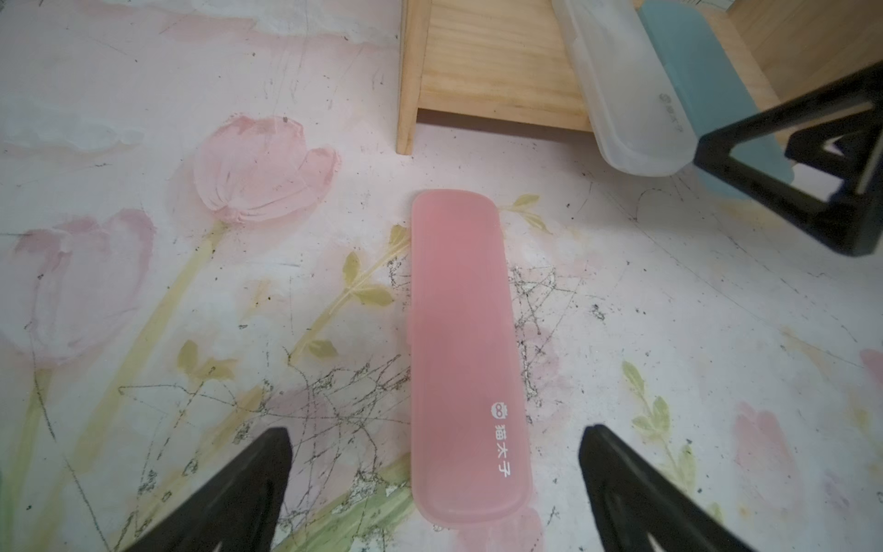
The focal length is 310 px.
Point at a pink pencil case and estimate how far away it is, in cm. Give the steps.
Pixel: (465, 353)
Opposite edges: (411, 379), (521, 365)
Apparent size = √((521 - 411)² + (379 - 365)²) = 111 px
Actual size ≈ 7.7 cm
Distance = focal length · actual size / apparent size = 310 · 7.7 / 111 = 21.5 cm
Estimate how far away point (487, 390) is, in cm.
20.4
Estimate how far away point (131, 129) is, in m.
0.252
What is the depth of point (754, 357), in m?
0.269
